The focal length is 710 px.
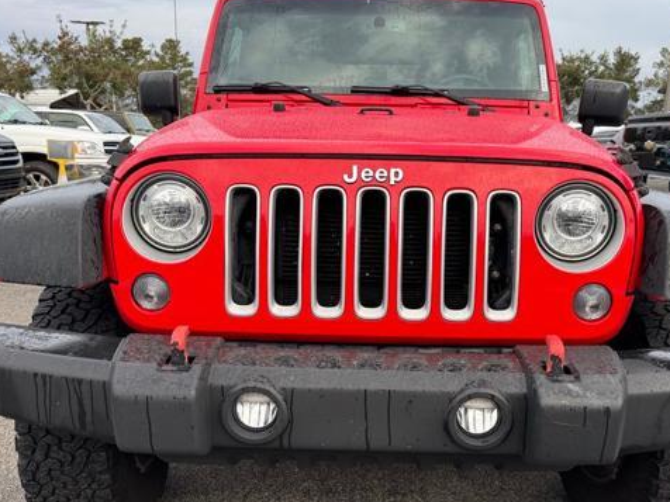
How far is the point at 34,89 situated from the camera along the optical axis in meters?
33.3

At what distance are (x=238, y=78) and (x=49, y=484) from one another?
5.93ft

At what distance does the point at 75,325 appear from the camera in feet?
7.09

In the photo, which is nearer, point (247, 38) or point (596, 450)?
point (596, 450)

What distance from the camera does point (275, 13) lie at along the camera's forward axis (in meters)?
3.28

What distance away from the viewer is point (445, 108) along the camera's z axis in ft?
9.41

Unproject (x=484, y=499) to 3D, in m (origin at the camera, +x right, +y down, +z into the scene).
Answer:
(0.57, 0.94, 2.63)

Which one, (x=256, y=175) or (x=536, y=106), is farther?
(x=536, y=106)

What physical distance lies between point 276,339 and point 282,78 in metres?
1.51

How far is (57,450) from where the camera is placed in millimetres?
2158

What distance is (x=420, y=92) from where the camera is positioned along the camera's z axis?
2919mm

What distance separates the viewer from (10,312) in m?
5.35

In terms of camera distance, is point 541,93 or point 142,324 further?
point 541,93

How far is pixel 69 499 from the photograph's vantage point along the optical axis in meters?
2.21

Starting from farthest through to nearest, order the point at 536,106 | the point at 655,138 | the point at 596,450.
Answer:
1. the point at 655,138
2. the point at 536,106
3. the point at 596,450

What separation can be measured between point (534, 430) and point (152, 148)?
1248 millimetres

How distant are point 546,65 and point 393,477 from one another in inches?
74.5

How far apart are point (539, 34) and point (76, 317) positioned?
90.2 inches

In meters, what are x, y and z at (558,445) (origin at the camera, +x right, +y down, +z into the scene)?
(0.53, 0.47, 1.66)

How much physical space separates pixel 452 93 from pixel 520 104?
29 cm

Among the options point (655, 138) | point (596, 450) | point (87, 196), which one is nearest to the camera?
point (596, 450)

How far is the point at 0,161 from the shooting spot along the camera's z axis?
31.4 feet

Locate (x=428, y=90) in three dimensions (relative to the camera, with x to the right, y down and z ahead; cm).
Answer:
(38, -65, 290)
